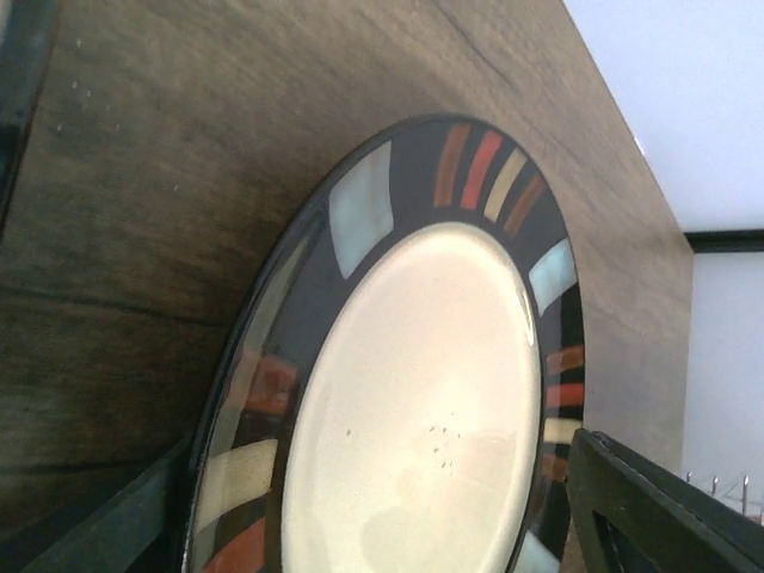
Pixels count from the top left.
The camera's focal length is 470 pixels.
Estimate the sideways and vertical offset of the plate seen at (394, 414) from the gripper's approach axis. 0.1 inches right, 1.1 inches down
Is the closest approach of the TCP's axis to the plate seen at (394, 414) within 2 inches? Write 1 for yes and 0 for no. 1
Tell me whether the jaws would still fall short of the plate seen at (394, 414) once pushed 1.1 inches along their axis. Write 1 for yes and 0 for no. 1
